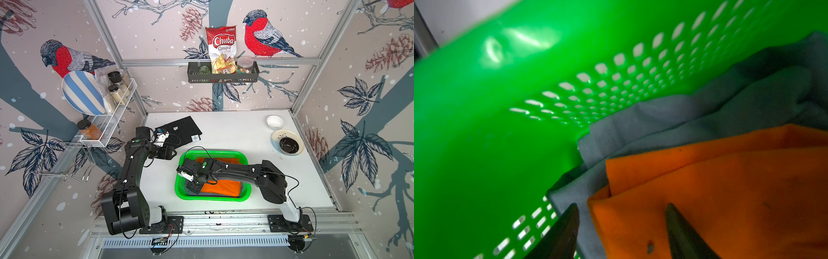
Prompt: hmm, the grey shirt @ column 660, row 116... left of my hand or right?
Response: right

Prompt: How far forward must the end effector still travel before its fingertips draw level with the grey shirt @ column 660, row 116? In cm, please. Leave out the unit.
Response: 5.4

